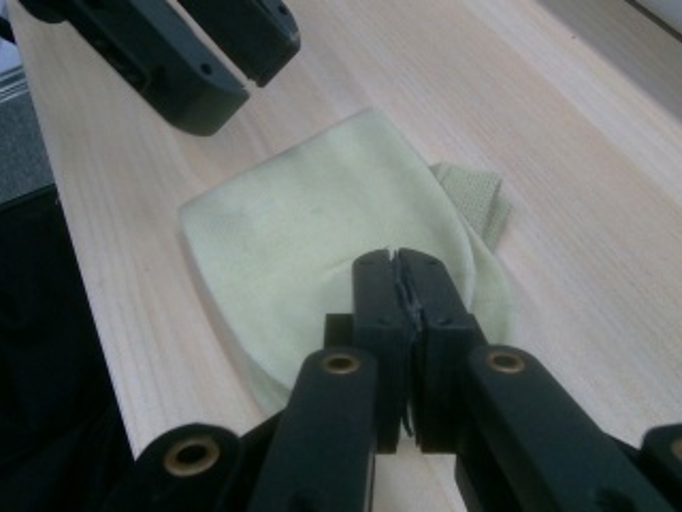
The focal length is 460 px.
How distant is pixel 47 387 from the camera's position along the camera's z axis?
22.6 centimetres

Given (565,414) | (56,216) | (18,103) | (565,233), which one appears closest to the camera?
(565,414)

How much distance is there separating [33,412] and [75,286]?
2.54 inches

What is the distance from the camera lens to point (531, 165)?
0.17m

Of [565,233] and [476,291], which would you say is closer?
[476,291]

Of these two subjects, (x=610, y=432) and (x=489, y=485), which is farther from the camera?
(x=610, y=432)

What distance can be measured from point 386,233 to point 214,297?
5.9 cm

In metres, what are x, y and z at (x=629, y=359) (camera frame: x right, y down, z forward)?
(0.085, 0.030, 0.134)

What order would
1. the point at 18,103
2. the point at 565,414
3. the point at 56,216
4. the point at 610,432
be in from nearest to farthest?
1. the point at 565,414
2. the point at 610,432
3. the point at 56,216
4. the point at 18,103

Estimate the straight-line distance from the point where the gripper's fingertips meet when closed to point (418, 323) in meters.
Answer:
0.04

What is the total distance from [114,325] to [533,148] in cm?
16.0

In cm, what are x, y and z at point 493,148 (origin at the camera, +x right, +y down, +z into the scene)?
(5.7, -4.0, 17.2)

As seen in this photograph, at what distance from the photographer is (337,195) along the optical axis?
6.14 inches

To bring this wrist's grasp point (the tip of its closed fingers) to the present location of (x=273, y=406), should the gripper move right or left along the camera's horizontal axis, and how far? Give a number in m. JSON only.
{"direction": "left", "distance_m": 0.030}

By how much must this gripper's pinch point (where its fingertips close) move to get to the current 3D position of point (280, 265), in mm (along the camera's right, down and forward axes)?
(-30, -4, 33)

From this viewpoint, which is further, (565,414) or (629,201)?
(629,201)

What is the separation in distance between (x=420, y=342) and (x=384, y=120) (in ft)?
0.38

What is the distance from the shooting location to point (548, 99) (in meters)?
0.18

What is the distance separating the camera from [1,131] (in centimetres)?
105.1

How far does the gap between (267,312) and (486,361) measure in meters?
0.08

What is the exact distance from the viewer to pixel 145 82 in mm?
113

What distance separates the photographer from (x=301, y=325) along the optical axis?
13.2cm

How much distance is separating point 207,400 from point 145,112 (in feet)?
0.41

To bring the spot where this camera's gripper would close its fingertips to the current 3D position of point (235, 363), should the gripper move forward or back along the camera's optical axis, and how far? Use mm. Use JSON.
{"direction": "forward", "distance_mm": 31}

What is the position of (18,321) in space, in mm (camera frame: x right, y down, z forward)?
(-164, 33, 238)

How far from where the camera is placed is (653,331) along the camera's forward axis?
13.7 cm

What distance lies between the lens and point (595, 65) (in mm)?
186
